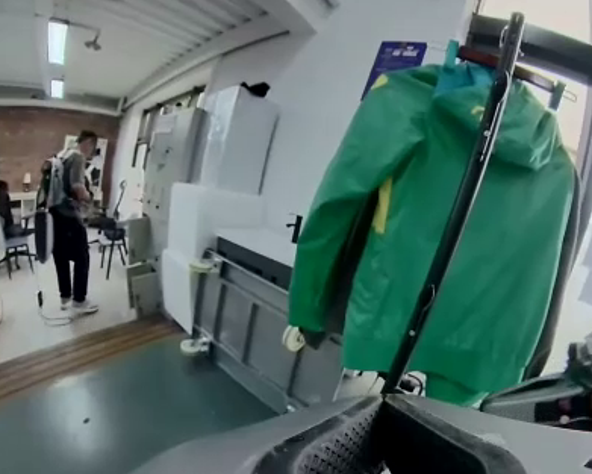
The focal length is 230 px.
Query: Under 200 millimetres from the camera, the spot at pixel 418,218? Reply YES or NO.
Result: NO
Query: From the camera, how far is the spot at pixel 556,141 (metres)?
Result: The depth is 0.246 metres.
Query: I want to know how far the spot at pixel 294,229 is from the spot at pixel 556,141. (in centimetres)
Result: Best guess: 134.7 centimetres.
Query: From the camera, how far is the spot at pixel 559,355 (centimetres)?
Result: 66.8 centimetres.
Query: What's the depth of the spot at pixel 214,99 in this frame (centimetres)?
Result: It's about 171.6 centimetres away.
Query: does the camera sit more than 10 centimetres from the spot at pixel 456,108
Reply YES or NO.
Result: YES
